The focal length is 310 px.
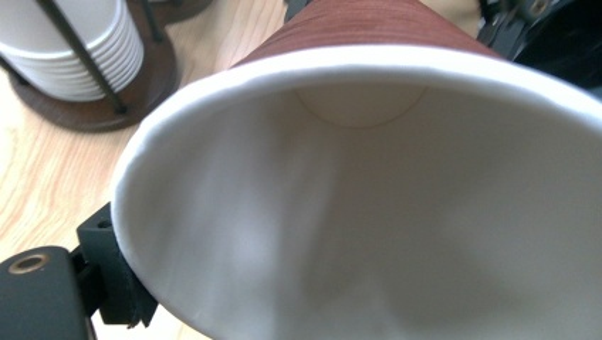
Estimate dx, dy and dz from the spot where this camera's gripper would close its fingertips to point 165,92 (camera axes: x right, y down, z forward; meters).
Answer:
(-0.109, -0.063, 0.111)

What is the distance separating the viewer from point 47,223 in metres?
0.190

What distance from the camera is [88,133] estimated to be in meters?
0.211

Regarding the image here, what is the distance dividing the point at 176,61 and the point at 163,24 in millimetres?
39

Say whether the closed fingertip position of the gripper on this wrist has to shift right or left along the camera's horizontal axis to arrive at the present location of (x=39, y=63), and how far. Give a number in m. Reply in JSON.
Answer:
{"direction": "left", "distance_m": 0.154}

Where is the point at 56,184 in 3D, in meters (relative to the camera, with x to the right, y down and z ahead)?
(-0.158, 0.010, 0.198)

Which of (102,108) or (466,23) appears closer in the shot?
(102,108)

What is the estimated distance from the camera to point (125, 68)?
0.669 ft

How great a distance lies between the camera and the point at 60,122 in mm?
201

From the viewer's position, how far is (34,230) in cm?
18.7

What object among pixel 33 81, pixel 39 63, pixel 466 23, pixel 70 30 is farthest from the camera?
pixel 466 23

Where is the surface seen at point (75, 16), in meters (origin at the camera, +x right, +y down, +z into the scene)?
(-0.115, -0.079, 0.157)

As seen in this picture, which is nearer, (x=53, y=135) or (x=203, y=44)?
(x=53, y=135)

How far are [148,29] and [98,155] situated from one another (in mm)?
102

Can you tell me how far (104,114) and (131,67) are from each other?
0.037 meters

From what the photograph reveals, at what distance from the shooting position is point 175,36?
248mm

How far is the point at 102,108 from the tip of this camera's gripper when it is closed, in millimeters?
178

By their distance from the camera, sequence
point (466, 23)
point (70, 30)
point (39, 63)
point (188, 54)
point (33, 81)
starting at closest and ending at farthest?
1. point (70, 30)
2. point (39, 63)
3. point (33, 81)
4. point (188, 54)
5. point (466, 23)

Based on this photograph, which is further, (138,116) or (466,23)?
(466,23)

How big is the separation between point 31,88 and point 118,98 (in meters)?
0.062

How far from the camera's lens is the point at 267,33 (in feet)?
0.871

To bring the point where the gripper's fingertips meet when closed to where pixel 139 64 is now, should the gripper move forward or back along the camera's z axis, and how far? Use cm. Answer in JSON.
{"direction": "forward", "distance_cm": 10.5}

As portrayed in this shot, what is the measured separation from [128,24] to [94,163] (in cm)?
9.4

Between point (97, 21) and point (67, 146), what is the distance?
0.089m

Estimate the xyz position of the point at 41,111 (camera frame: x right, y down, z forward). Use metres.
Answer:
(-0.170, -0.038, 0.201)

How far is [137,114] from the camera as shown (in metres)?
0.212

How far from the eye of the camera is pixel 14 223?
0.612 feet
